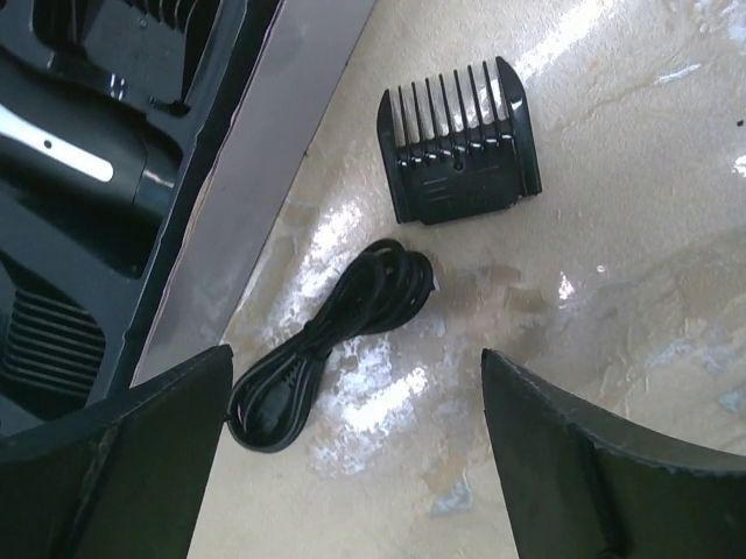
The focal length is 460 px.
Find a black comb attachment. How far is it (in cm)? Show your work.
Location: (455, 134)
Edge pixels: (384, 159), (531, 126)
Span in pixels = √((531 − 384)² + (159 − 126)²) = 151 px
Physical span ≈ 4.9 cm
Depth = focal length × physical span / span in pixels = 460 × 4.9 / 151 = 14.9 cm
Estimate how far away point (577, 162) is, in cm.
15.1
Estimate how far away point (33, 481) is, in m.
0.063
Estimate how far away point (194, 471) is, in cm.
11.7
